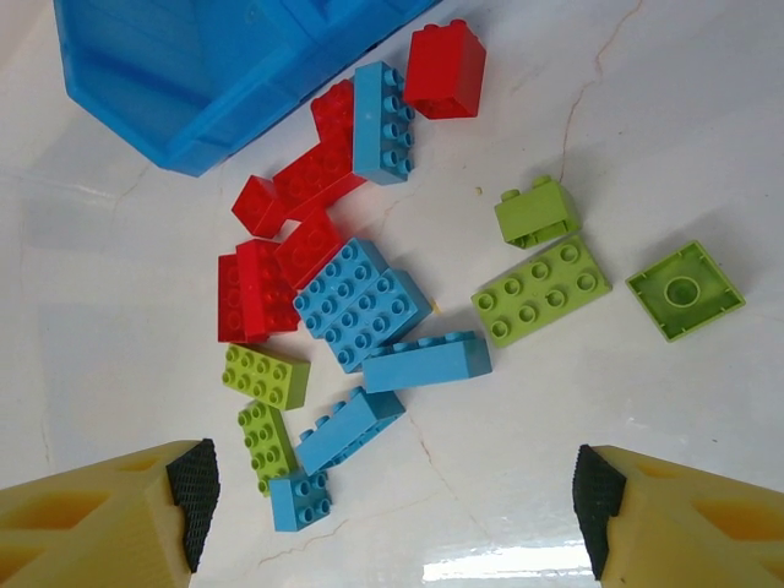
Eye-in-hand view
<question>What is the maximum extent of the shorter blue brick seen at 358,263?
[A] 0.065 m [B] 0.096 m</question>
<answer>A</answer>
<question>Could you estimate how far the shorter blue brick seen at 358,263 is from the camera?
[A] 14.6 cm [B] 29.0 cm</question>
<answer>B</answer>
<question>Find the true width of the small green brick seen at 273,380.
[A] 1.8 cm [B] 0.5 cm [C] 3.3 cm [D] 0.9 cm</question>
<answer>C</answer>
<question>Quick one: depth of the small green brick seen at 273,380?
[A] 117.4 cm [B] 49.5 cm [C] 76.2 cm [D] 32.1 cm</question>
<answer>D</answer>
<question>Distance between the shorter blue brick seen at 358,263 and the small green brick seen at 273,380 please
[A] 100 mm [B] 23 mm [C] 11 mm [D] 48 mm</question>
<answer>A</answer>
